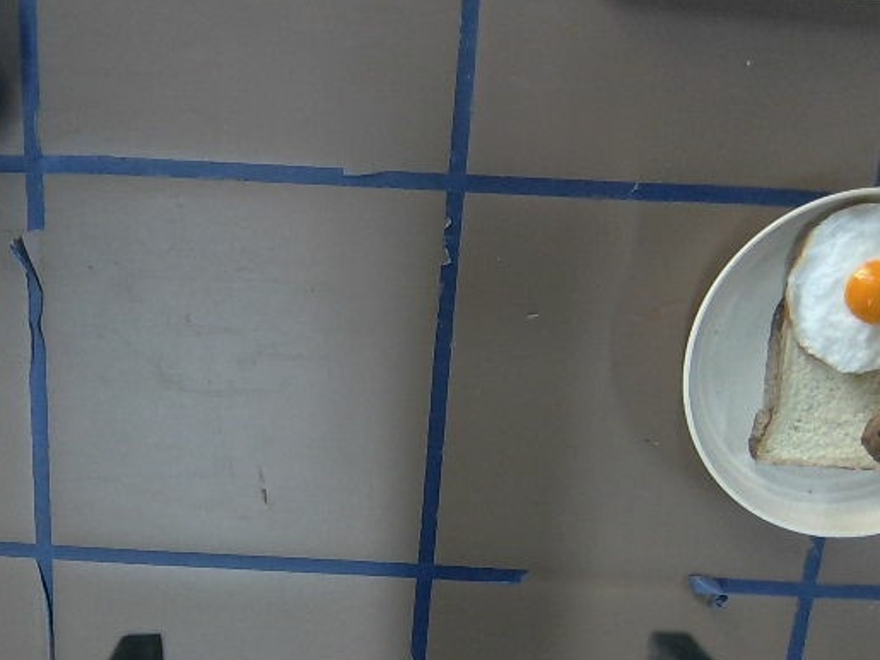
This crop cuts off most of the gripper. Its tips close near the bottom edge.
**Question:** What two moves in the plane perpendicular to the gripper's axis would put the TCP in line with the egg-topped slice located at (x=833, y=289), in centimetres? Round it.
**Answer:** You'd move 26 centimetres right and 7 centimetres up.

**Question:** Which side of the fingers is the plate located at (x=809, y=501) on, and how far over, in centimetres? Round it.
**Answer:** 27 centimetres right, more or less.

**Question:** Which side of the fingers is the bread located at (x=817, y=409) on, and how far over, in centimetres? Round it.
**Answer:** 26 centimetres right, more or less.

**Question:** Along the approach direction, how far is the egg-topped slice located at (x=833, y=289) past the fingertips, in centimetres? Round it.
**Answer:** About 28 centimetres along the axis.

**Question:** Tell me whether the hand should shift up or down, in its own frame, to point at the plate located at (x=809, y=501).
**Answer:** It's down in the gripper's frame.

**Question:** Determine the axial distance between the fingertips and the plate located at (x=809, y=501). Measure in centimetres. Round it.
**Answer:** 31 centimetres ahead.

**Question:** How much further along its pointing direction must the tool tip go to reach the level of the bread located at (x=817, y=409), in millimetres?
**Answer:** Approx. 295 millimetres.

